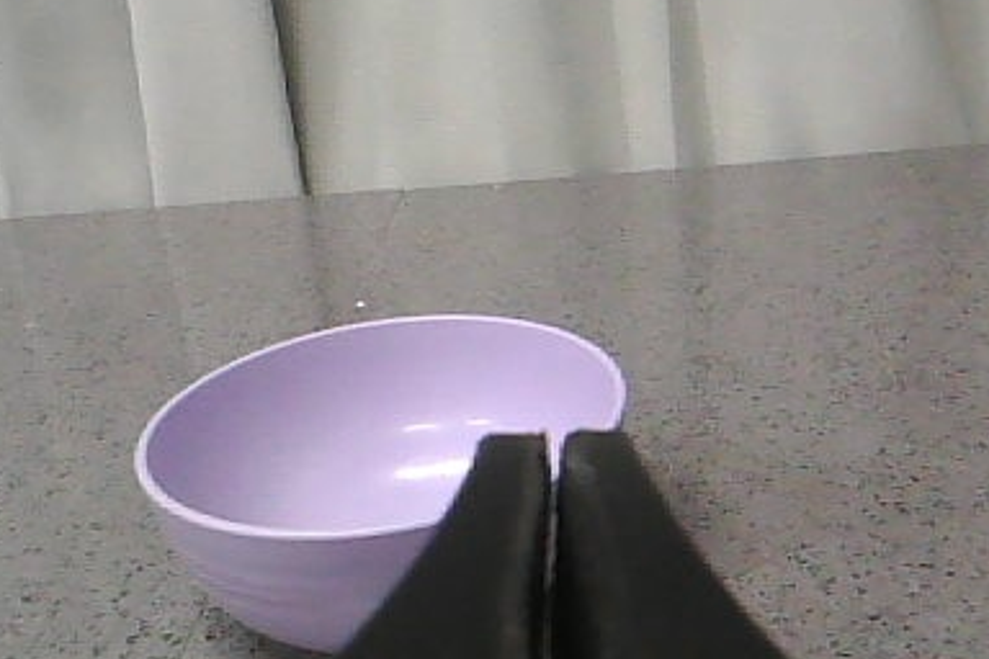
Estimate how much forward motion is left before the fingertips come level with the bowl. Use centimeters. 23.7
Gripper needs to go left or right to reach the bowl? left
